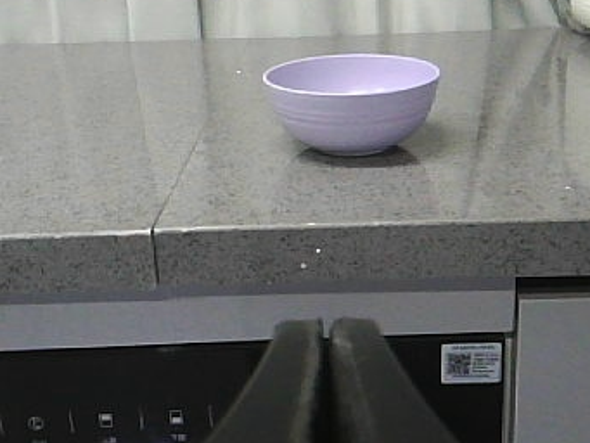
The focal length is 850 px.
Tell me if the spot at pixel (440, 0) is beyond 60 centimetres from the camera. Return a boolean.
true

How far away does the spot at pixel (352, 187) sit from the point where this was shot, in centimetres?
It's about 58.5 centimetres away.

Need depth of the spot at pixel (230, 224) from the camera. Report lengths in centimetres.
Roughly 53.5 centimetres from the viewpoint.

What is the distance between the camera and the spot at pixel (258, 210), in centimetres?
Somewhere near 55.4 centimetres.

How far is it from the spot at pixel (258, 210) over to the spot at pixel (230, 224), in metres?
It comes to 0.026 metres.

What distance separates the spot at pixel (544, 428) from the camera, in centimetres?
Maybe 59.1 centimetres.

